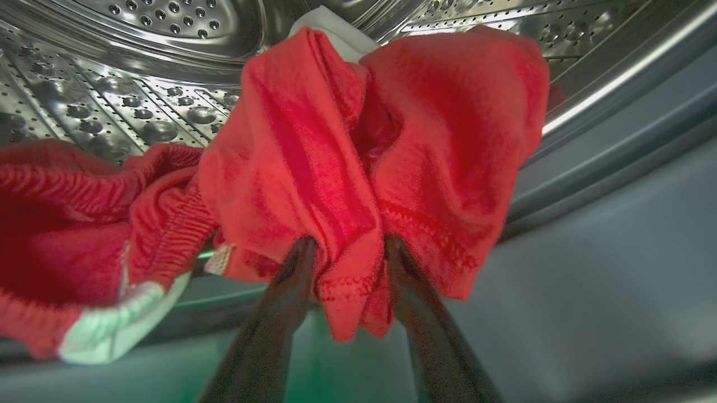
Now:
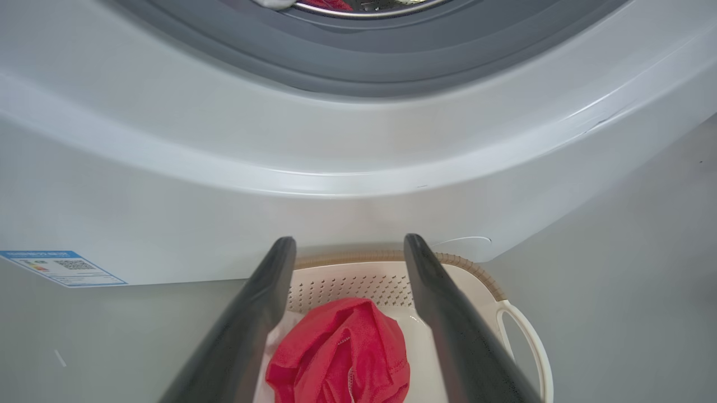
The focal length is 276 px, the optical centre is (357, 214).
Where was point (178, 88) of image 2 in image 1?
out of view
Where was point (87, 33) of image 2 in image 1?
out of view
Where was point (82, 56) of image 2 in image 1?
out of view
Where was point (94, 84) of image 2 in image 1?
out of view
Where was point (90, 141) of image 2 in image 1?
out of view
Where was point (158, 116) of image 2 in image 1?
out of view
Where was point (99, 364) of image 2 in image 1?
out of view
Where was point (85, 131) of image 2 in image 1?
out of view
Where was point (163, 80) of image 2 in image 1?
out of view
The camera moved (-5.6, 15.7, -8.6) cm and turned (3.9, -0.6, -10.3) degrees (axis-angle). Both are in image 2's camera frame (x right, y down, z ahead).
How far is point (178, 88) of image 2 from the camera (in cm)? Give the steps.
Same point in image 1: out of view, so can't triangulate
Depth by eye ≈ 17.2 cm
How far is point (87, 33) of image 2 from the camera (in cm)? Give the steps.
Same point in image 1: out of view, so can't triangulate
Depth by eye ≈ 13.8 cm
